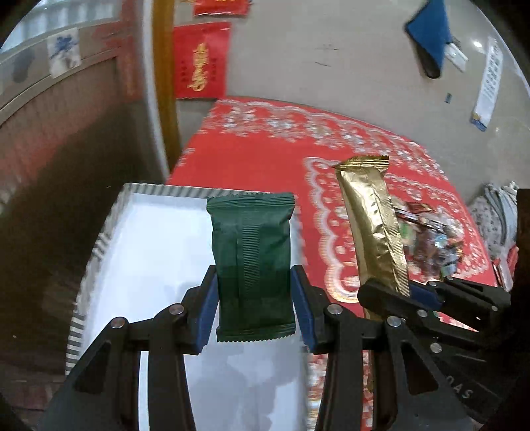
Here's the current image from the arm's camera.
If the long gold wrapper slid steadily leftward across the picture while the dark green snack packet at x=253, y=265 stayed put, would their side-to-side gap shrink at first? yes
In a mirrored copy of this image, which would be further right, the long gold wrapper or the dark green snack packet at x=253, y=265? the dark green snack packet
